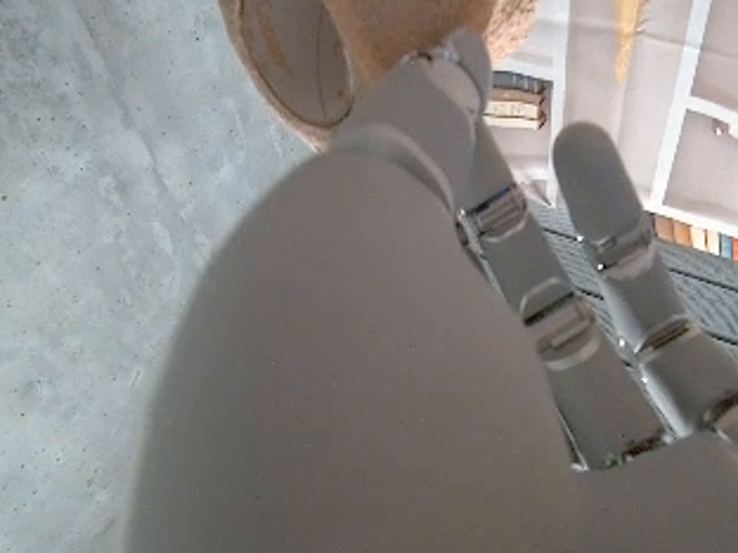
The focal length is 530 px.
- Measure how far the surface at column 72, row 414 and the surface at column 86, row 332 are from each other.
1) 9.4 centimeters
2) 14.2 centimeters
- 2
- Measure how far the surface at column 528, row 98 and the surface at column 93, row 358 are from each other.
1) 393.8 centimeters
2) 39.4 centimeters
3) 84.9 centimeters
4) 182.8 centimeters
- 3
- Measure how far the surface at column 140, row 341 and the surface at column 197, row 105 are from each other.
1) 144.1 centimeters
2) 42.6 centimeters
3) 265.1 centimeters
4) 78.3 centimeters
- 2
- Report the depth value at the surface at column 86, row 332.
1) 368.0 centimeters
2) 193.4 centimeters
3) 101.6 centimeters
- 3
